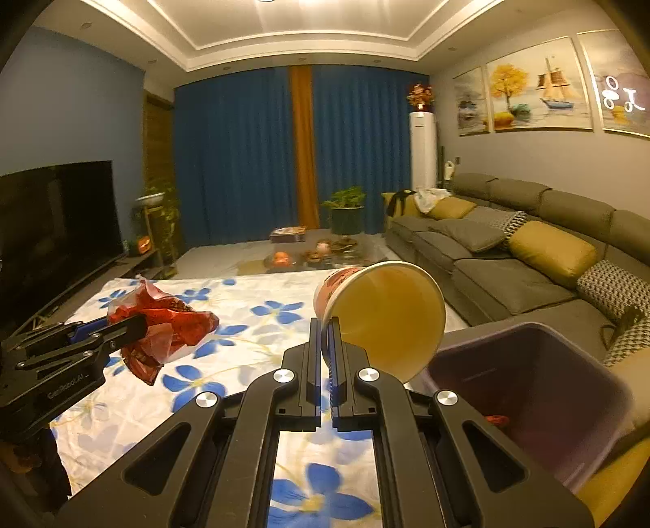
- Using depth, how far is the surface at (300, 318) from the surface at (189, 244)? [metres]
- about 3.35 metres
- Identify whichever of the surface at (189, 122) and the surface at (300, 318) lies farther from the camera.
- the surface at (189, 122)
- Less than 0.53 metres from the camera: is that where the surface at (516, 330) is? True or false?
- true
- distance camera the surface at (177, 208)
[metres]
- about 2.23 metres
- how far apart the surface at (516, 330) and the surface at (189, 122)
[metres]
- about 3.70 metres
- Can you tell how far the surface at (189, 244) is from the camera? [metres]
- about 3.20 metres
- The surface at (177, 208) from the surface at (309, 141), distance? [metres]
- about 1.79 metres
